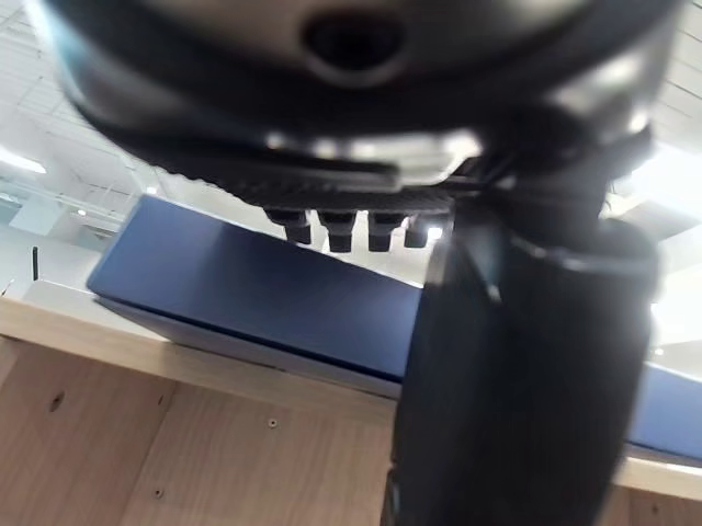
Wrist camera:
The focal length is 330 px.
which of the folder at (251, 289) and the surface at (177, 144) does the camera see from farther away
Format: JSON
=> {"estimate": "folder at (251, 289)"}
